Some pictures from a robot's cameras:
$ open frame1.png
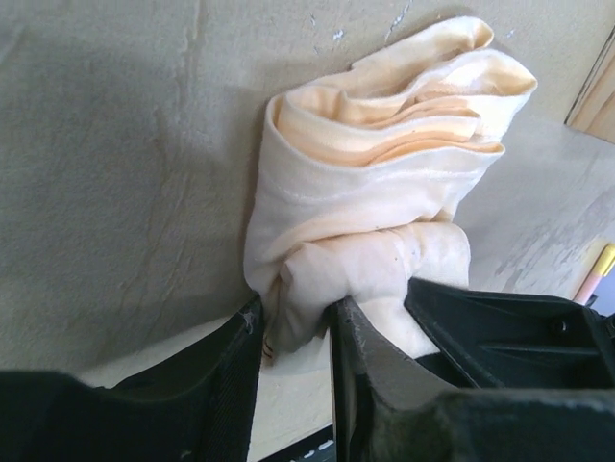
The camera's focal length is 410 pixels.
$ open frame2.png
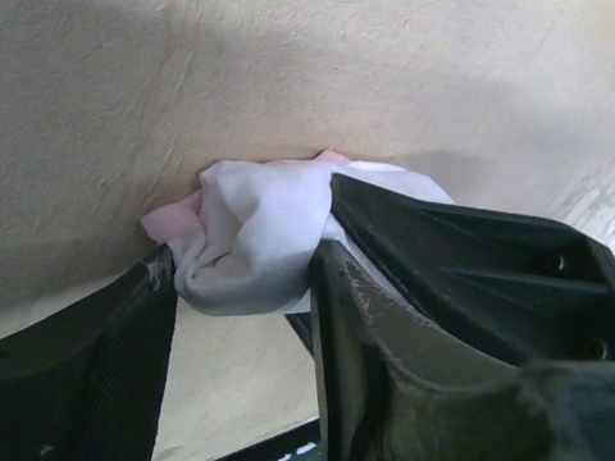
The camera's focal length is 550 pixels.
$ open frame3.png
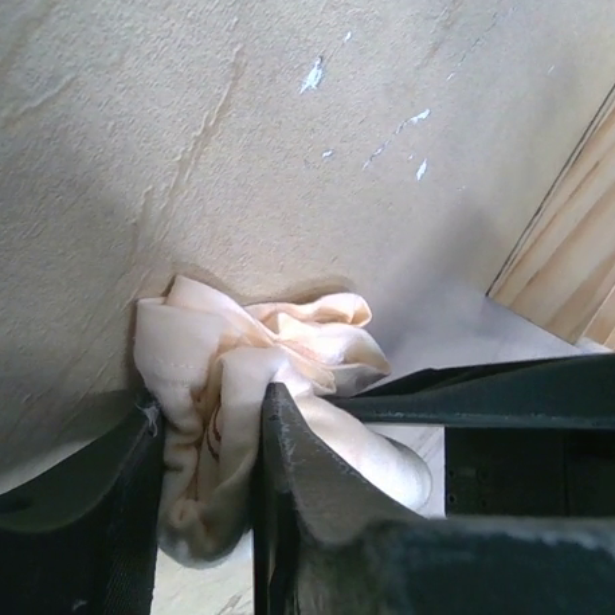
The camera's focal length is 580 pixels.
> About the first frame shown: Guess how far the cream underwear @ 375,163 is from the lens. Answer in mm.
129 millimetres
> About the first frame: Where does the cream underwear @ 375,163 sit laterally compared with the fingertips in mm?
23 millimetres right
